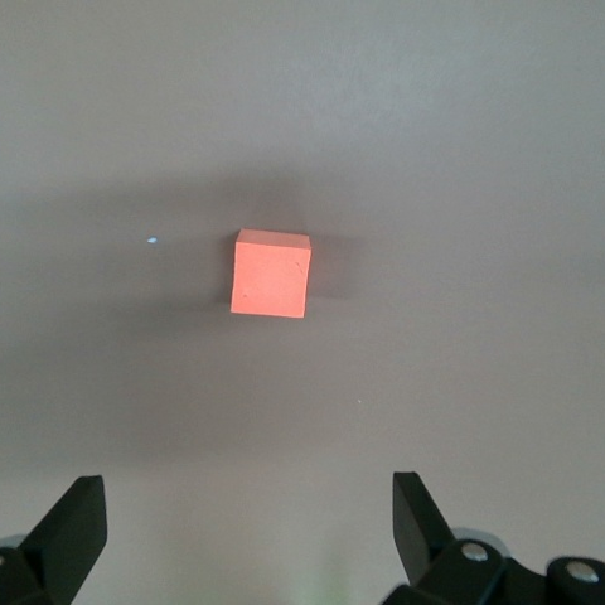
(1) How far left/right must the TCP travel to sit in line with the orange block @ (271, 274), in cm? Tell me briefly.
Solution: It comes to 0.5cm right.
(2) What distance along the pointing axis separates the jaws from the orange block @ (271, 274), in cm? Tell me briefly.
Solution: About 24.7cm.
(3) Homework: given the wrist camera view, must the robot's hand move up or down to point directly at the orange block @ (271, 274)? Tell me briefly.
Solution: The answer is up.
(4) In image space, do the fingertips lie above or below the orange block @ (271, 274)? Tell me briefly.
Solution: The fingertips appear below the orange block @ (271, 274) in the photo.
